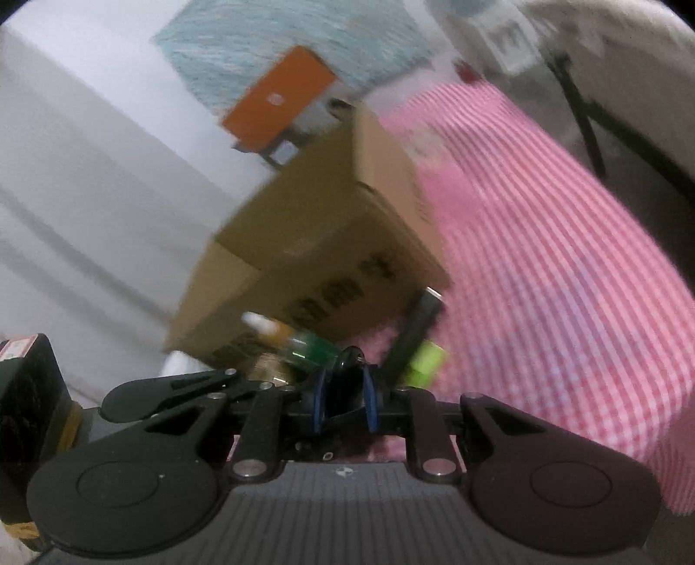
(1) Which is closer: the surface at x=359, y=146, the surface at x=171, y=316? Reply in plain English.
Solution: The surface at x=359, y=146.
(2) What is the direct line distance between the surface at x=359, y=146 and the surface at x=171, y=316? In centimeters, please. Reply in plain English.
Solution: approx 129.3 centimetres
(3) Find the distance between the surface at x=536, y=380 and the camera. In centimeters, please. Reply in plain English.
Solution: I'd estimate 15.9 centimetres.
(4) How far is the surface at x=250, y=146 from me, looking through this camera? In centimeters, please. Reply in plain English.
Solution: Its depth is about 110.3 centimetres.
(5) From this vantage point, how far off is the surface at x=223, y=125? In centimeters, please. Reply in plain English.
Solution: Approximately 101.7 centimetres.
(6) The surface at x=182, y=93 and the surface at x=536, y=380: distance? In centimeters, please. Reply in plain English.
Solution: Best guess: 202.1 centimetres.
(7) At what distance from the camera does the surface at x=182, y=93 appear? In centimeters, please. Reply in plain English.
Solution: Roughly 141.2 centimetres.
